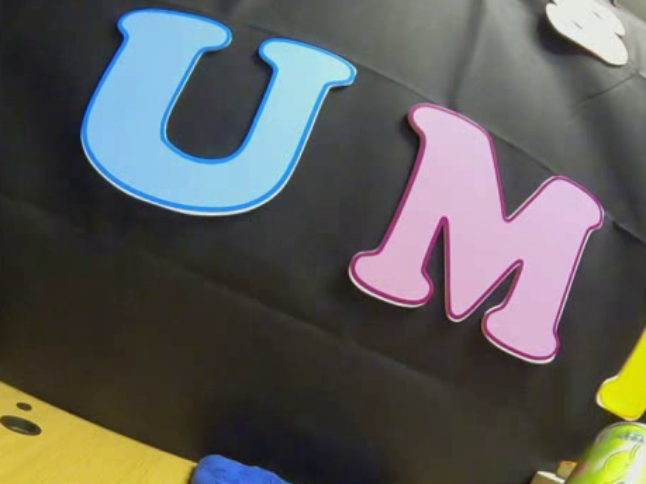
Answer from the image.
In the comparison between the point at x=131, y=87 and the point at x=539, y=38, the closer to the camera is the point at x=131, y=87.
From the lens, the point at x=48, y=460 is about 39.5 centimetres away.
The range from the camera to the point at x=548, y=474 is 66.9 centimetres.
